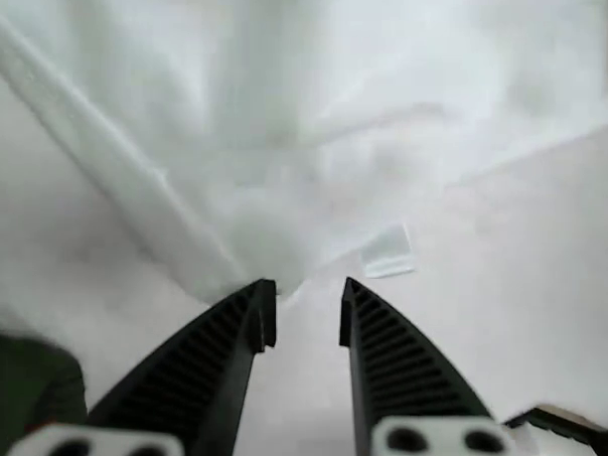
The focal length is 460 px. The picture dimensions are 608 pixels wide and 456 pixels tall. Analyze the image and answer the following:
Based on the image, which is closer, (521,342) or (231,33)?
(231,33)

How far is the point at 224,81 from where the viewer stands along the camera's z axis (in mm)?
113

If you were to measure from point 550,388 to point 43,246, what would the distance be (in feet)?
0.662

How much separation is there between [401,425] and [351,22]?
0.088 metres

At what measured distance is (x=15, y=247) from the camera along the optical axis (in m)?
0.130

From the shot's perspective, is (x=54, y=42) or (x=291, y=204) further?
(x=291, y=204)

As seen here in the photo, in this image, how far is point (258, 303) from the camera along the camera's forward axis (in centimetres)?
12.0

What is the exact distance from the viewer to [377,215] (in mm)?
141

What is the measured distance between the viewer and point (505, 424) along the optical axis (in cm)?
20.9

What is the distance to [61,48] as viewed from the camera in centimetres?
10.4

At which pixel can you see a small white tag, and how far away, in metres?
[387, 253], 0.149 metres

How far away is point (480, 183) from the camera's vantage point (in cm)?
13.9

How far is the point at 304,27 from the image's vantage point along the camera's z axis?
0.355 ft

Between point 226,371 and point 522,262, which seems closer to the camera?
point 226,371

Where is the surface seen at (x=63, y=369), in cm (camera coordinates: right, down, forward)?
(-7.4, 4.4, 14.0)

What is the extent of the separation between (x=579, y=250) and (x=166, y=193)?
13.6 cm

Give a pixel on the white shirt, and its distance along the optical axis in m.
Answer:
[278,140], 0.123 m

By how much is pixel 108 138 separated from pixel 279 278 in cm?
6.6

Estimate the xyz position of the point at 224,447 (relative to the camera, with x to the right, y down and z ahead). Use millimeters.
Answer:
(-16, 44, 93)
